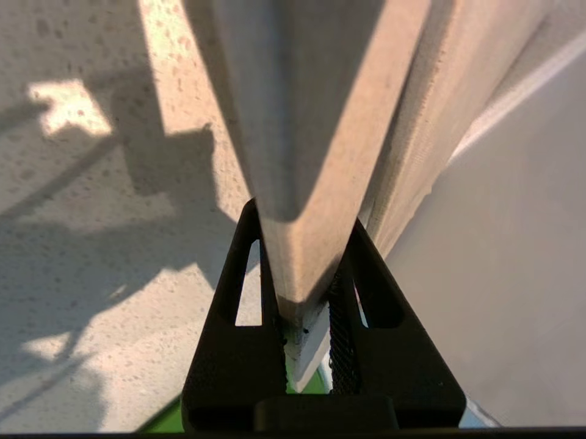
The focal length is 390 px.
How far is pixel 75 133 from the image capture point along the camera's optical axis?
0.147 m

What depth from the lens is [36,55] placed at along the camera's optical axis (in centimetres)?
12.5

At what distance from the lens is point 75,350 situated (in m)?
0.208

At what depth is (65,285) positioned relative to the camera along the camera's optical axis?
0.596 feet

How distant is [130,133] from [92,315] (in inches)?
4.14

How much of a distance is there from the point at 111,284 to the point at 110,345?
0.159ft

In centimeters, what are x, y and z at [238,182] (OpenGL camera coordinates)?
(-3.0, 2.0, -21.4)

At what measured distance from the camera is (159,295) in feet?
0.745

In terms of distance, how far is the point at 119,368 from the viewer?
0.790 ft

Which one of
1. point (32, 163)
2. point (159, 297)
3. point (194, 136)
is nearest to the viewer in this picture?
point (32, 163)

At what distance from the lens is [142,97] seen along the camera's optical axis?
15.6 cm

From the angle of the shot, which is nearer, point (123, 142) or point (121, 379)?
point (123, 142)

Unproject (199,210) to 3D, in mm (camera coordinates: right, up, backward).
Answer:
(-51, 5, -209)

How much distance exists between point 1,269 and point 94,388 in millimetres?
115

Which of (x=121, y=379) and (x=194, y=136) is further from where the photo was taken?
(x=121, y=379)

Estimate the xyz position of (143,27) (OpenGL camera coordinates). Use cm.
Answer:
(-5.6, 7.1, -14.2)

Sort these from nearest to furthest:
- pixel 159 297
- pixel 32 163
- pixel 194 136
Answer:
pixel 32 163, pixel 194 136, pixel 159 297

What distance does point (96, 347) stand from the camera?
0.217m

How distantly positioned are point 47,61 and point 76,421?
0.223 m

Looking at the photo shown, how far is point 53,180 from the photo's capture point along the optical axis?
5.97 inches

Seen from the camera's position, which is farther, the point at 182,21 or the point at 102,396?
the point at 102,396

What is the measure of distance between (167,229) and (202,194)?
2.6cm

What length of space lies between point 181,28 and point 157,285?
13.8 centimetres
